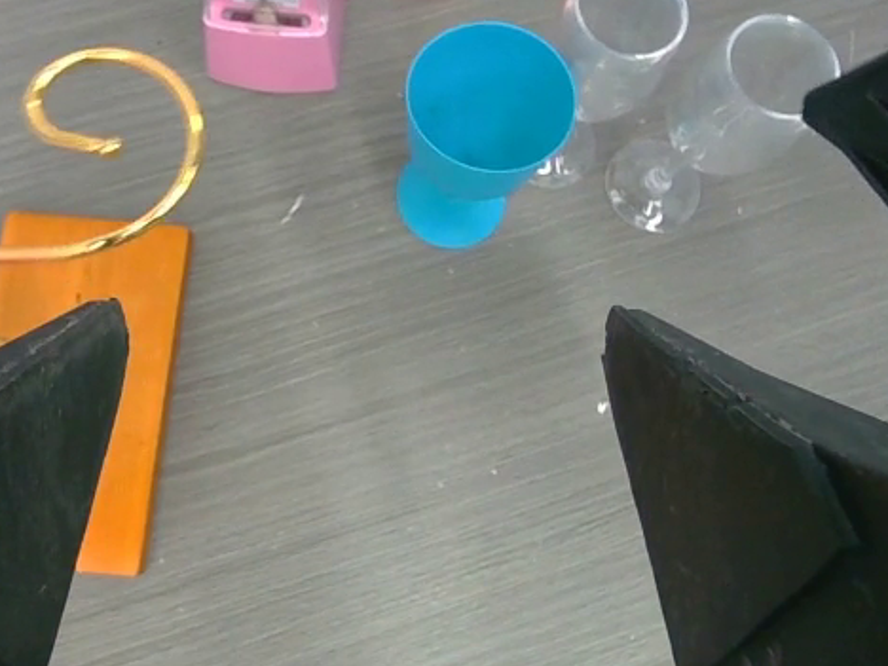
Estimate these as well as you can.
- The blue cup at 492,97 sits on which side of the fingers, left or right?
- My answer: right.
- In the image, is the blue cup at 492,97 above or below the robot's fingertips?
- The blue cup at 492,97 appears above the robot's fingertips in the image.
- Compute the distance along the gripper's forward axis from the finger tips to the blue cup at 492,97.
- Roughly 10.7 in.
